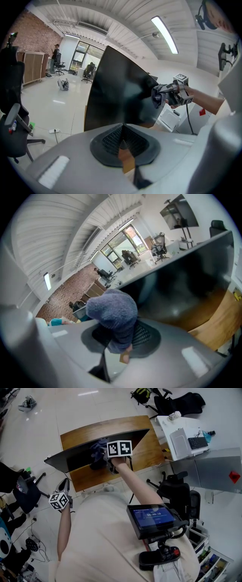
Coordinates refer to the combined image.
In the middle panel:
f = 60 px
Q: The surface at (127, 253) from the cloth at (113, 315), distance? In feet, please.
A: 11 ft.
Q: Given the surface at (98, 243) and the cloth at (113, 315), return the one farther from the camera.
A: The surface at (98, 243).
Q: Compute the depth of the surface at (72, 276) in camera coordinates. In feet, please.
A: 9 ft.
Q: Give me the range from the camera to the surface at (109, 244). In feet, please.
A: 12 ft.
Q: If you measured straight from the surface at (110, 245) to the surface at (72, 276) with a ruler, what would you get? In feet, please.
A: 12 ft.
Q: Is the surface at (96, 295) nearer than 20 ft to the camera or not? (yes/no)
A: Yes.
